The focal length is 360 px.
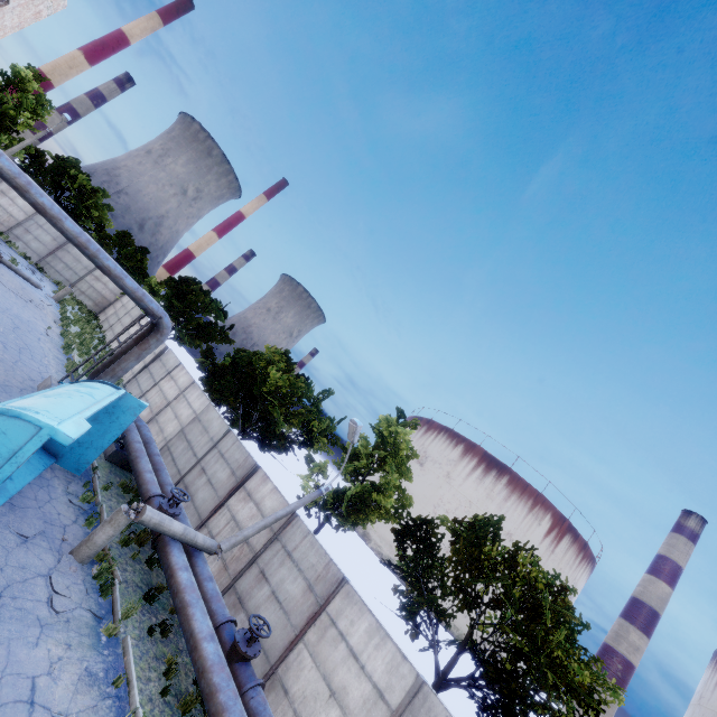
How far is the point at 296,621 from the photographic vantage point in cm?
1007

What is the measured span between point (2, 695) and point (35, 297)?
86.1 ft

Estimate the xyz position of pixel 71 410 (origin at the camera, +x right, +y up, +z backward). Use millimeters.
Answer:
(-6093, -1105, -7602)

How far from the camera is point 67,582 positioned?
7.77m

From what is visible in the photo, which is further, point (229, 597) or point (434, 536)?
point (434, 536)

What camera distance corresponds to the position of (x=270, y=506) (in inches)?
507

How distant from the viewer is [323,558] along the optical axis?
1093 centimetres

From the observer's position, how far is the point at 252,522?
12758mm

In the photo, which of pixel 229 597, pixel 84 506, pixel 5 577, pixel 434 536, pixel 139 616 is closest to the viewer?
pixel 5 577

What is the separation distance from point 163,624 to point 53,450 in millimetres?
6048

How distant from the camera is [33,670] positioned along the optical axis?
5879 mm

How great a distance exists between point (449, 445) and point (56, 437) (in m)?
80.1

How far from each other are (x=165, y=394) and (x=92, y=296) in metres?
22.2

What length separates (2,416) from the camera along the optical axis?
595 cm

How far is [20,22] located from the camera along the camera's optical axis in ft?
55.9

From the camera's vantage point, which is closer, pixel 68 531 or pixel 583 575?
pixel 68 531

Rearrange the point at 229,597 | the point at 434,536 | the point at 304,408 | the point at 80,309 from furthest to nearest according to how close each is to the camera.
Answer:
the point at 80,309 → the point at 304,408 → the point at 434,536 → the point at 229,597

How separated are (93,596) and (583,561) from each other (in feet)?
298

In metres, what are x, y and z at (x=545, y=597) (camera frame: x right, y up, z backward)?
(5.85, -7.51, -11.25)

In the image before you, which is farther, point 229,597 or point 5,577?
point 229,597

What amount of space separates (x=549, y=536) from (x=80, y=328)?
266 feet

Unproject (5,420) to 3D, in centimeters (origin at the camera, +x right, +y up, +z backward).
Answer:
(-588, -103, -596)

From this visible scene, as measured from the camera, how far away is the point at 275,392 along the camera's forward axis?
20688mm
